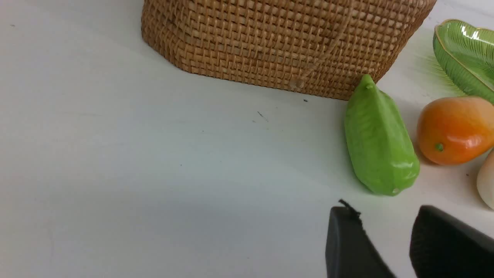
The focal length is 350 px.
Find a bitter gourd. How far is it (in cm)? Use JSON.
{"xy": [378, 142], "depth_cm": 27.3}
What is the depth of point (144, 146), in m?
0.246
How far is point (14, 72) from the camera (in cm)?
25.2
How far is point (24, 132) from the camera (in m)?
0.221
